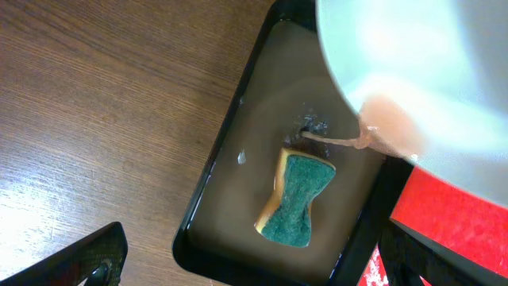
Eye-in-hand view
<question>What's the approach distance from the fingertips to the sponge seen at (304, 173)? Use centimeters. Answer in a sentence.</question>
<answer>The axial distance from the jaws to the sponge seen at (304, 173) is 14.1 centimeters.</answer>
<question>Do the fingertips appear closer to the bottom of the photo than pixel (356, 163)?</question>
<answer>Yes.</answer>
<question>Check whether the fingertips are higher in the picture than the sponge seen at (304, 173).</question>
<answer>No.</answer>
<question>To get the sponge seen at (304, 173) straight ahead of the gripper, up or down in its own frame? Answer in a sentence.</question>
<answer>To aim directly at the sponge seen at (304, 173), the end effector must shift, in its own frame, down.</answer>
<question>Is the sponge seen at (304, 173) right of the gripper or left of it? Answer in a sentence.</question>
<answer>Relative to the gripper, the sponge seen at (304, 173) is on the right.</answer>
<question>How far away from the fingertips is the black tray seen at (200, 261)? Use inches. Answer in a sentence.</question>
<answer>Measured from the fingertips, the black tray seen at (200, 261) is 7.6 inches away.</answer>
